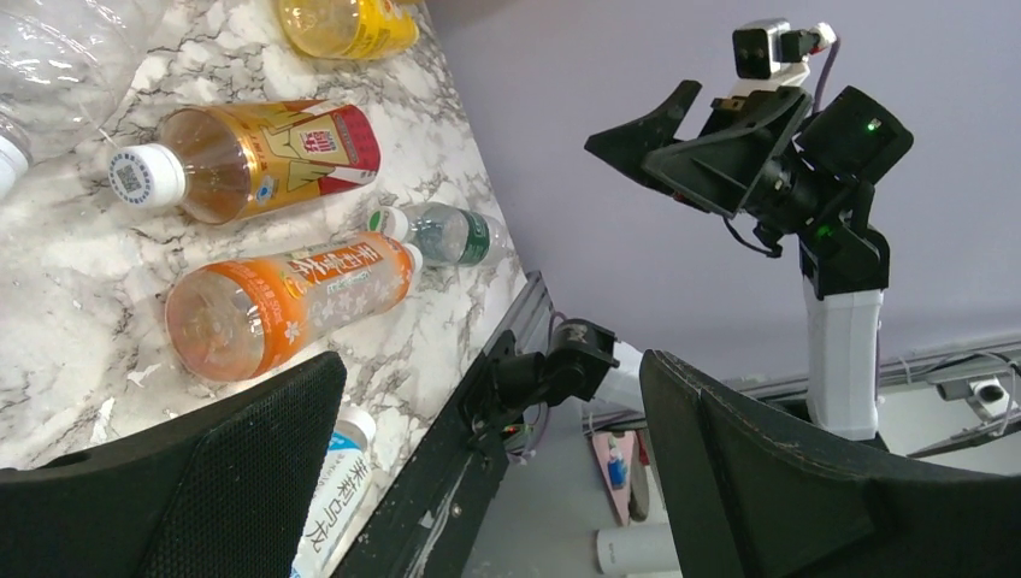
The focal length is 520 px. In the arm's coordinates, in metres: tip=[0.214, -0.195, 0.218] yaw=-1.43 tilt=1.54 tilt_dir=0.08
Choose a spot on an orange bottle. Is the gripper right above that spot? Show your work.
Orange bottle: pixel (253, 307)
Where the gripper would land: (57, 467)
Offset right in the picture ≈ 0.021 m
Offset up in the picture ≈ 0.077 m
Picture right, in the arm's axes = (cos(yaw), sin(yaw)) = (cos(-1.43), sin(-1.43)) = (0.140, -0.990)
Picture up, in the arm's axes = (-sin(yaw), cos(yaw)) = (0.990, 0.140)
Move = offset right × picture right + offset up × picture up = 0.021 × (0.140, -0.990) + 0.077 × (0.990, 0.140) = (0.079, -0.010) m
Goal = tip + move = (0.214, -0.195) + (0.079, -0.010) = (0.293, -0.205) m
Distance to move = √(0.079² + (-0.010)²) = 0.080 m
Lined up (within 0.02 m)? 0.080 ≥ 0.02, so no
